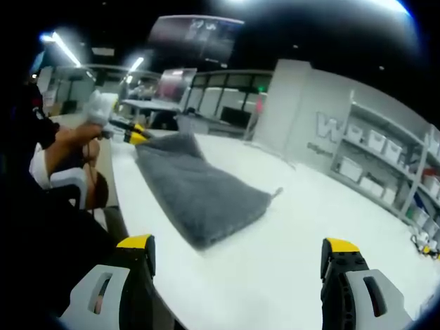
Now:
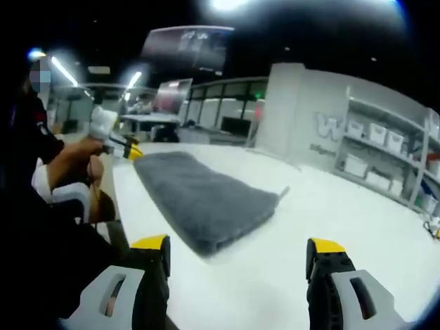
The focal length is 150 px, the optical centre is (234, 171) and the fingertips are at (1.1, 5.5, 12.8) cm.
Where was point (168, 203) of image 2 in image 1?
[167, 196]
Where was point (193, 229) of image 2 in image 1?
[191, 224]
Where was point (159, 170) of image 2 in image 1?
[159, 161]
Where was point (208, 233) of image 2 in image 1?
[203, 229]
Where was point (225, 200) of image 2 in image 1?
[221, 196]
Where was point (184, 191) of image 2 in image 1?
[182, 184]
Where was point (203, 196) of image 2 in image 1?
[200, 191]
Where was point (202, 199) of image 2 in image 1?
[199, 194]
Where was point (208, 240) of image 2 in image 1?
[202, 236]
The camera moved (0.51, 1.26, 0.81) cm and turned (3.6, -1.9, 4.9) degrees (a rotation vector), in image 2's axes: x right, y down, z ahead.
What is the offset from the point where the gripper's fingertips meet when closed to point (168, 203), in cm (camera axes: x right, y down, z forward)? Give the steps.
Same point in image 1: (167, 196)
Lens distortion: small
Corrected for the turn = (167, 196) rotated by (-3.6, 1.9, -4.9) degrees = (175, 211)
Disparity in y = 211 - 203 = 8 px, too small to triangulate
Estimated depth ~ 20.3 cm
Right of the camera ~ -9.8 cm
Down from the camera ~ 4.8 cm
From the fingertips = (right, down, depth) - fingertips = (-9.8, 4.8, 20.3) - (1.1, 5.5, 12.8) = (-10.9, -0.7, 7.5) cm
If I closed now, would that point be between the fingertips? no
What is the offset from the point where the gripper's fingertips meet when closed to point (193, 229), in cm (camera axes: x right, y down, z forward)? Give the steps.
Same point in image 1: (191, 224)
Lens distortion: small
Corrected for the turn = (191, 224) rotated by (-3.6, 1.9, -4.9) degrees = (200, 238)
Disparity in y = 238 - 229 = 9 px, too small to triangulate
Estimated depth ~ 16.0 cm
Right of the camera ~ -4.7 cm
Down from the camera ~ 6.7 cm
From the fingertips = (right, down, depth) - fingertips = (-4.7, 6.7, 16.0) - (1.1, 5.5, 12.8) = (-5.8, 1.2, 3.2) cm
If I closed now, would that point be between the fingertips? no
